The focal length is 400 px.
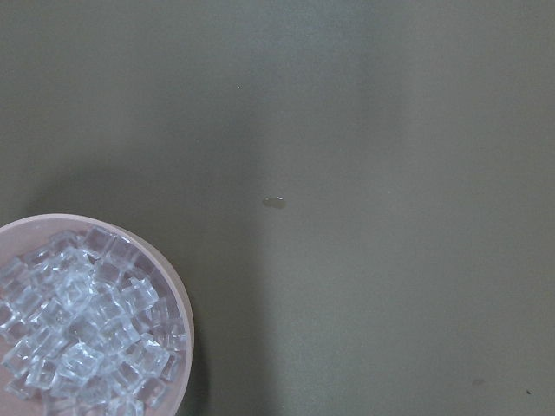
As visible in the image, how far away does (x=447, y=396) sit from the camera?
0.38 m

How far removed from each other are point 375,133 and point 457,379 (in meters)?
0.24

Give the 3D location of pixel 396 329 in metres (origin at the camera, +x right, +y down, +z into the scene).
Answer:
(0.112, 0.117, 0.381)

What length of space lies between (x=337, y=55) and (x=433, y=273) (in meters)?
0.23

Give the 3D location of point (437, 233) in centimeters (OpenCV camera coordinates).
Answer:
(14.9, 2.5, 37.7)

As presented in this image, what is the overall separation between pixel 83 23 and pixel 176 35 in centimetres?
9.4

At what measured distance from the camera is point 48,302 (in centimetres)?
33.7

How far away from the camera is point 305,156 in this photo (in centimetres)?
38.3

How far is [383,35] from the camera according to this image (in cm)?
37.6

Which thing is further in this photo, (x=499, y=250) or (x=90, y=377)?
(x=499, y=250)

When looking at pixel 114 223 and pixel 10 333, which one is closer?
pixel 10 333

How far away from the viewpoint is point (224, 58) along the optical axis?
38.5 cm

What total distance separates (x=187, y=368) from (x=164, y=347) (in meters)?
0.05

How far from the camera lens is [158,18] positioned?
388 mm

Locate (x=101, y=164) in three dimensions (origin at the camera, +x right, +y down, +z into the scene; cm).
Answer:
(-17.3, -4.2, 39.3)

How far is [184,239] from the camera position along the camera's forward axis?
15.36 inches

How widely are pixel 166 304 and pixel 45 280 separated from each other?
10.4cm

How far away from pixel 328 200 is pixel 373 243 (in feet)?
0.19

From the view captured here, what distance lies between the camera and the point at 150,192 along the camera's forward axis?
0.39m

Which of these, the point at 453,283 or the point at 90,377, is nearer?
the point at 90,377

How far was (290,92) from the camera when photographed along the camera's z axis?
0.38m
